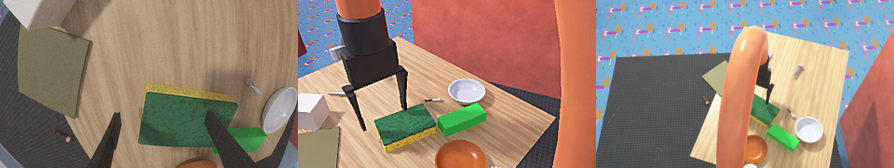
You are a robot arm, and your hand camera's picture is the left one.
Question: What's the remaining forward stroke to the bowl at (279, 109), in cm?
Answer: About 3.5cm

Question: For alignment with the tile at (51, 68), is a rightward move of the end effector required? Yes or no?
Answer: No

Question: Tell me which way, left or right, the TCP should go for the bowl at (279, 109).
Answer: Right

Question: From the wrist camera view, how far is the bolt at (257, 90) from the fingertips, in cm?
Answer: About 13.8cm

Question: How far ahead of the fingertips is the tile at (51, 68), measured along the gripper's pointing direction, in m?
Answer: About 0.032m

